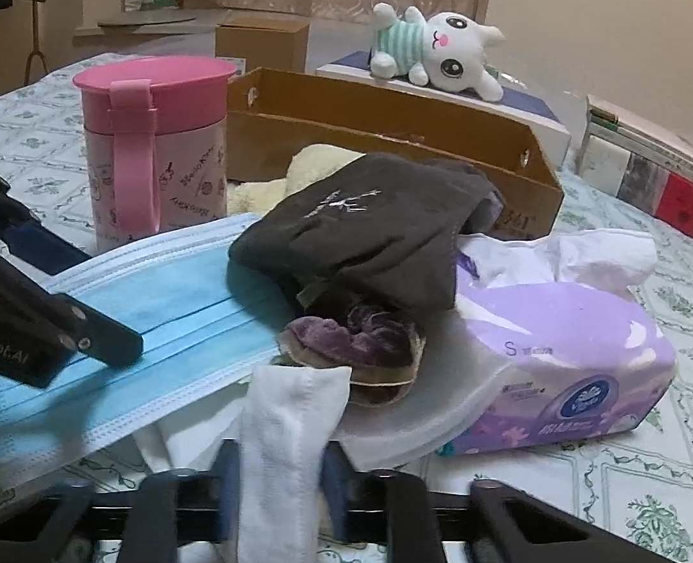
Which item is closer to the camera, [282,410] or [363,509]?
[363,509]

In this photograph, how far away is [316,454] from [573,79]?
5.021ft

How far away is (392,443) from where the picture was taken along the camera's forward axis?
166mm

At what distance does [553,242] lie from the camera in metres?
0.243

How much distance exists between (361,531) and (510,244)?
18.7cm

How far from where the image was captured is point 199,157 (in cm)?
24.3

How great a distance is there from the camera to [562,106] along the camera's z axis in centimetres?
106.6

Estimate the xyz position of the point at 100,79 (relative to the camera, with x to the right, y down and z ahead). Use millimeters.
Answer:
(-123, -109, 211)

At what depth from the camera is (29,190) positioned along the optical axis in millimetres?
360

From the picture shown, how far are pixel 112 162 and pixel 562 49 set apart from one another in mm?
1451

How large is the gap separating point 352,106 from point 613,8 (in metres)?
1.184

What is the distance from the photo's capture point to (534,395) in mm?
195

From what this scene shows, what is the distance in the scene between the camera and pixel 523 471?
8.28 inches

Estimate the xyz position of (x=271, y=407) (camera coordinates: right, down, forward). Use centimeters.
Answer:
(-2.1, 3.6, 13.5)

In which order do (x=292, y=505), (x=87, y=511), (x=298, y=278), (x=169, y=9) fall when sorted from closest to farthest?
(x=87, y=511) < (x=292, y=505) < (x=298, y=278) < (x=169, y=9)

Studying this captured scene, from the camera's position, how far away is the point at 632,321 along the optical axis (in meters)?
0.213

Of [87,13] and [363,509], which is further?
[87,13]

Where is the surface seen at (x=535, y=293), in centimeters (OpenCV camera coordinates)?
(8.6, 0.3, 20.7)

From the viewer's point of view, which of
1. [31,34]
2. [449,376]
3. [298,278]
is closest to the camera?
[449,376]

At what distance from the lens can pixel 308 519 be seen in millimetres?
122

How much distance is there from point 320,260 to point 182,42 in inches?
39.68

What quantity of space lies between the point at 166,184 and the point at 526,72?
1403 millimetres
